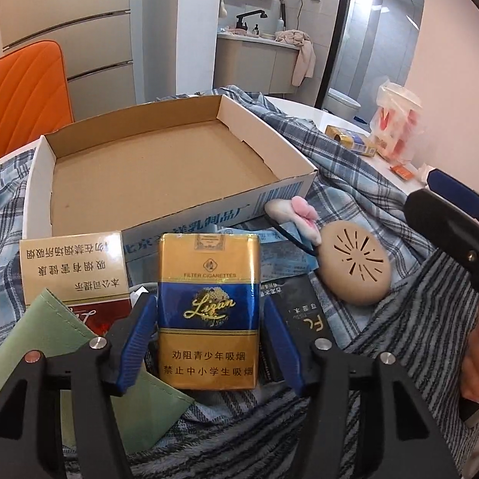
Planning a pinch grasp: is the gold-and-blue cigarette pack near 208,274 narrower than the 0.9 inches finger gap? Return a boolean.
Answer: false
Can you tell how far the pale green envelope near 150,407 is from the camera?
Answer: about 3.4 inches
